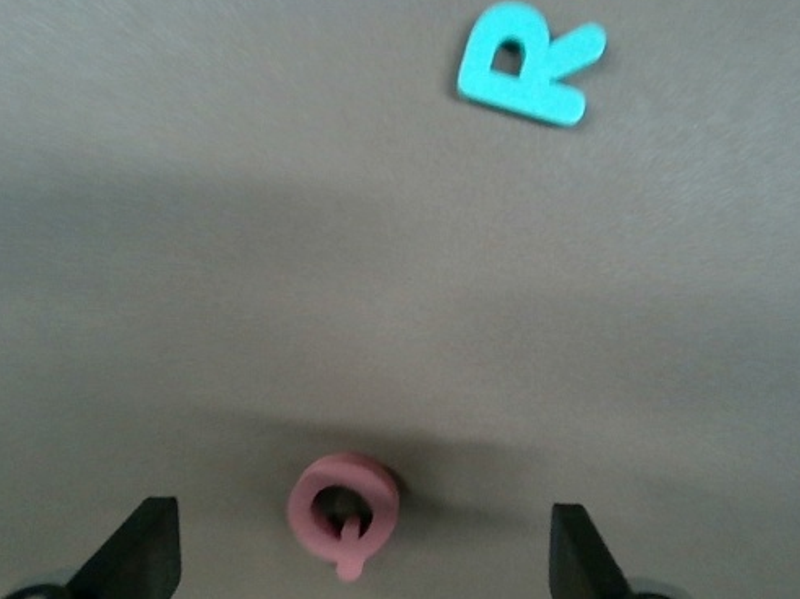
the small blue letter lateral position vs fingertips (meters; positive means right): +0.043
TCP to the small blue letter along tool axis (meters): 0.008
